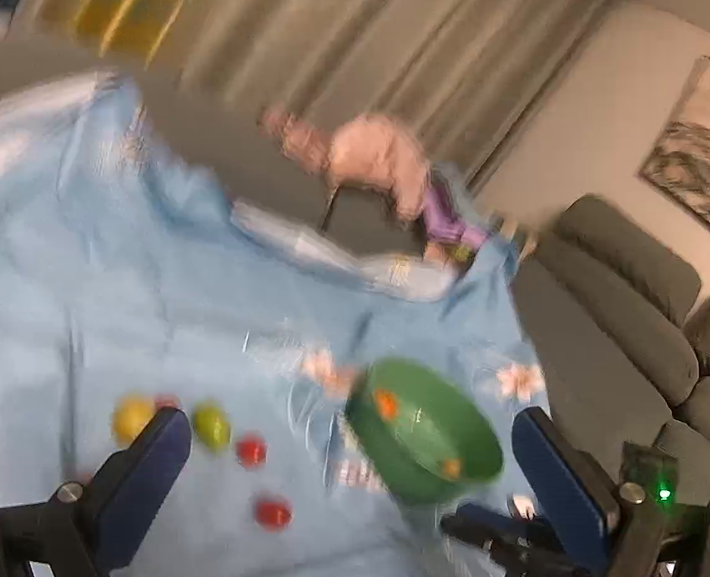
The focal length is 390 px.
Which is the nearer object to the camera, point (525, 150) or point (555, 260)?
point (555, 260)

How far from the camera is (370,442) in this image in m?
0.373

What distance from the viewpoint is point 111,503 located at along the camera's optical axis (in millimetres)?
60

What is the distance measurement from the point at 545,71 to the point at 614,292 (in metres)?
1.051

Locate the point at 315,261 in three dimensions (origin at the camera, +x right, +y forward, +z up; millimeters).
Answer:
(-75, 730, 52)

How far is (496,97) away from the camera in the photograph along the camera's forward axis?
137.7 centimetres

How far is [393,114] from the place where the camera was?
1.244 m

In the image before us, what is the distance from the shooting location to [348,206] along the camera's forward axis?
78.9 centimetres

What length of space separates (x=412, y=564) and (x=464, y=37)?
4.879 feet

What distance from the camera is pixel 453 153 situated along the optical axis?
4.877ft

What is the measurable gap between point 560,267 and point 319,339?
933mm

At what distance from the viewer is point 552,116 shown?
57.37 inches

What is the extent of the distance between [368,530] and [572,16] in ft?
6.534

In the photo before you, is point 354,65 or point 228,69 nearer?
point 228,69

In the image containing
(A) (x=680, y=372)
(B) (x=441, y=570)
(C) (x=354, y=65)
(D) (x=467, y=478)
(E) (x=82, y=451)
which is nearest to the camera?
(E) (x=82, y=451)

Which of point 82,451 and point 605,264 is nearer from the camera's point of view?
point 82,451

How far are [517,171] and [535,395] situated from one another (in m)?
1.121

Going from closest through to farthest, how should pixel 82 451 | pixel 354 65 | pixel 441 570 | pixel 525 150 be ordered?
1. pixel 82 451
2. pixel 441 570
3. pixel 354 65
4. pixel 525 150

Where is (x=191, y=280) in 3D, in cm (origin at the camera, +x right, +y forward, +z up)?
(-22.0, 48.5, 1.1)

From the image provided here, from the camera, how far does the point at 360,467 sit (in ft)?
1.149

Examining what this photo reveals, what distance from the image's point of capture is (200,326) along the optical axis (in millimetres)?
396

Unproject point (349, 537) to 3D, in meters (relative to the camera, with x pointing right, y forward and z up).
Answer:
(-0.005, 0.293, -0.222)

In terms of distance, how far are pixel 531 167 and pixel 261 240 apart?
52.42 inches
